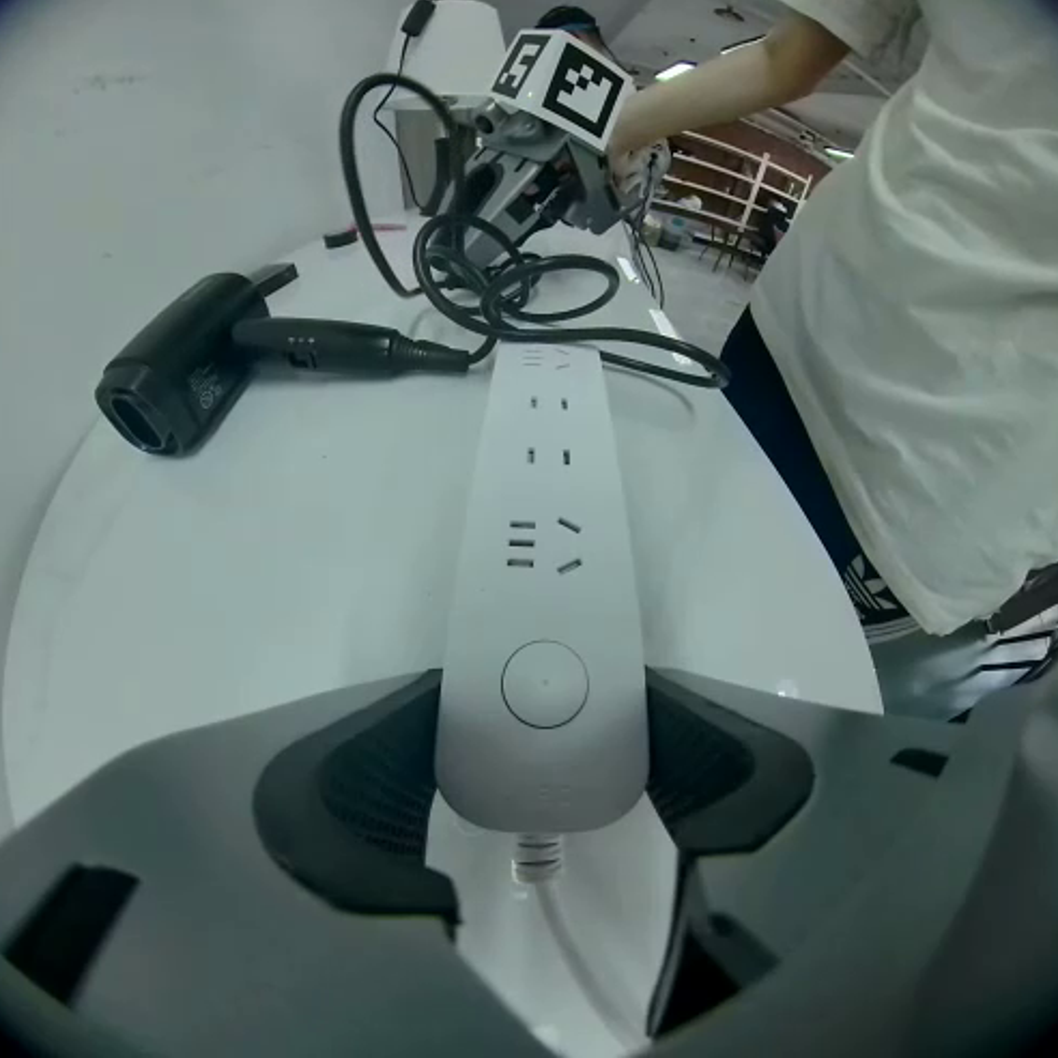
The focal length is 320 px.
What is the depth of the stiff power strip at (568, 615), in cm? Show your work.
True size ≈ 6.3 cm
Edge pixels: (452, 605), (639, 622)
Apparent size = √((639 - 452)² + (622 - 605)²) = 188 px
Depth = focal length · true size / apparent size = 320 · 6.3 / 188 = 10.7 cm
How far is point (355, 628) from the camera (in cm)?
11.1
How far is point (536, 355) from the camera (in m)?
0.156
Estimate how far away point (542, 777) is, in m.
0.079
